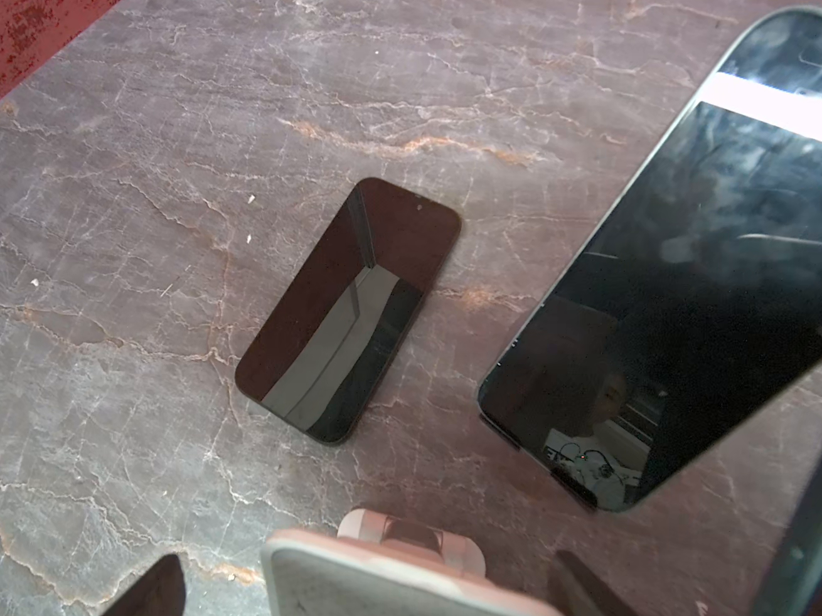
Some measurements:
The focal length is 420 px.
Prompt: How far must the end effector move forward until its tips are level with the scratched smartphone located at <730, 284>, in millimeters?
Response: 57 millimeters

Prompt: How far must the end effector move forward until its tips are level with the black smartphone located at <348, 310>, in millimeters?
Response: 156 millimeters

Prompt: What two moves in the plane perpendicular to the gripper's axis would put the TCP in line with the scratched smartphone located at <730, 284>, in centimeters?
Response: right 11.3 centimeters, up 4.4 centimeters

